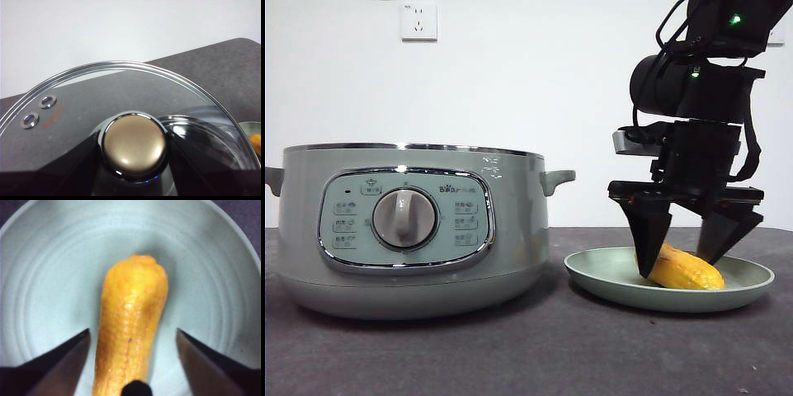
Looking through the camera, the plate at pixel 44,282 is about 143 millimeters away.
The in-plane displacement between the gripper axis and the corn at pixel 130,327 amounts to 2 millimeters left and 16 millimeters up.
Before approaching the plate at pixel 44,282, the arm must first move 69 millimeters left and 32 millimeters up.
